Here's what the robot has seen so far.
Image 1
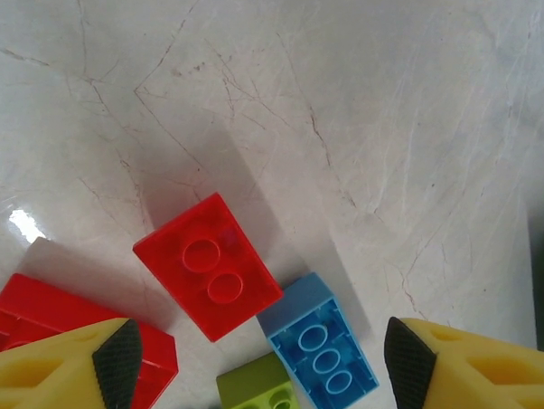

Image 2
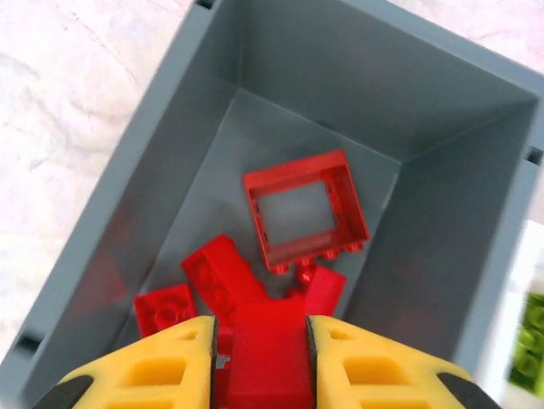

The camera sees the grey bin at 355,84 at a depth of 18.7 centimeters.
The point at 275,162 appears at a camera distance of 24.4 centimeters.
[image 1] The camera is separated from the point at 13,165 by 10.9 centimeters.
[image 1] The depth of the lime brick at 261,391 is 15.2 centimeters.
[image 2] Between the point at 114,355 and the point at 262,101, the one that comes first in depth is the point at 114,355.
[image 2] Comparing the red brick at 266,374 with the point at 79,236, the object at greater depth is the point at 79,236.
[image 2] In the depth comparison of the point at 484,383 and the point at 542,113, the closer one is the point at 542,113.
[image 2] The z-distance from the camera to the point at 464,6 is 28.1 centimeters.
